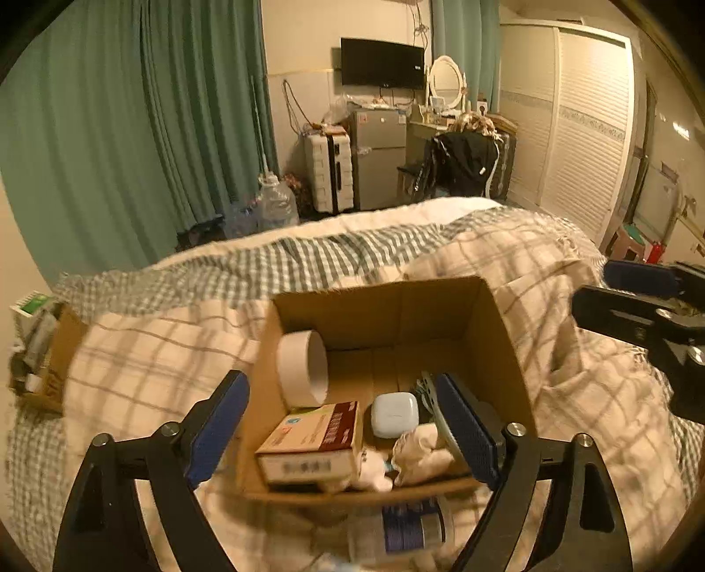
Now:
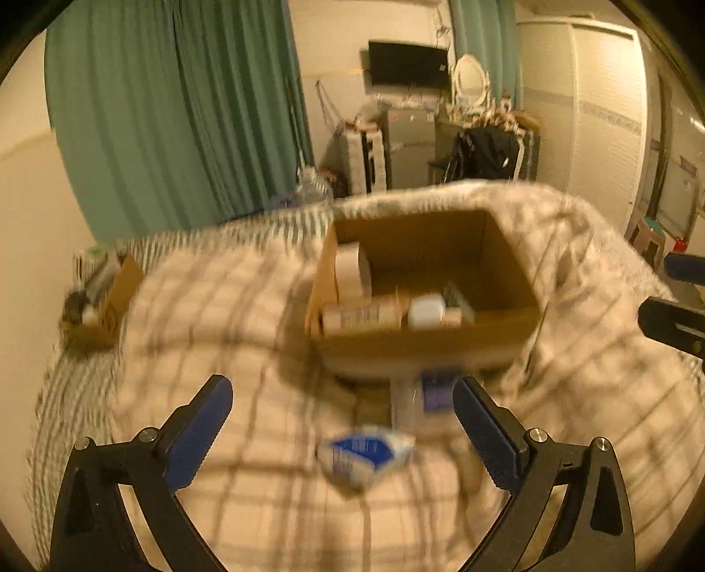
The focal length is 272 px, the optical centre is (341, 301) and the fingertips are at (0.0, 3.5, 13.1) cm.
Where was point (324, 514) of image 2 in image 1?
out of view
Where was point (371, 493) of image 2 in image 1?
out of view
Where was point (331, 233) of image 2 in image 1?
[273, 313]
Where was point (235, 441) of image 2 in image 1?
out of view
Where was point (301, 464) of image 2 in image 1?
out of view
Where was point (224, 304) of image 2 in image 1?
[155, 401]
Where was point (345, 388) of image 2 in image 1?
[298, 515]
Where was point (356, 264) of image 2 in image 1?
[304, 363]
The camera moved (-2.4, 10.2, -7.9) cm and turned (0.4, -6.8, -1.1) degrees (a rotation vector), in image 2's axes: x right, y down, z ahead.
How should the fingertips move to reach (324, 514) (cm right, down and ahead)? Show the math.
Same point in image 1: out of view, so can't triangulate
Depth by eye ≈ 14.9 cm
Right of the camera ≈ -1.3 cm
Down from the camera ≈ 15.1 cm
Offset = (right, down, depth) − fingertips = (-1.3, 15.1, 14.9) − (0.0, 3.5, 13.1) = (-1.3, 11.6, 1.8) cm
If I closed now, would that point be between the fingertips? no
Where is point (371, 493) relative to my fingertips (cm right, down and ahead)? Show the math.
Same point in image 1: out of view, so can't triangulate
Depth by eye ≈ 17.7 cm
Right of the camera ≈ 2.4 cm
Down from the camera ≈ 15.3 cm
Offset = (right, down, depth) − fingertips = (2.4, 15.3, 17.7) − (0.0, 3.5, 13.1) = (2.4, 11.8, 4.6) cm
If I closed now, would that point be between the fingertips? no
